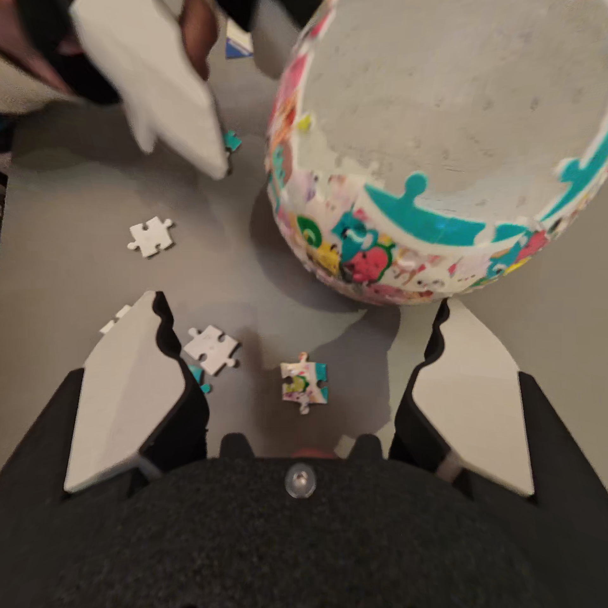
Let me know the depth of point (38, 32).
Answer:
~9.3 cm.
What distance is point (239, 42) from the camera at?
Answer:
~24.6 cm.
distance from camera to point (417, 14)?
Answer:
~6.9 cm.
For my depth test, please say which of point (598, 331) and point (484, 260) is the farther object.
Answer:
Point (598, 331).
how much farther is point (224, 388) compared to point (124, 410)
Answer:
~10.6 cm.
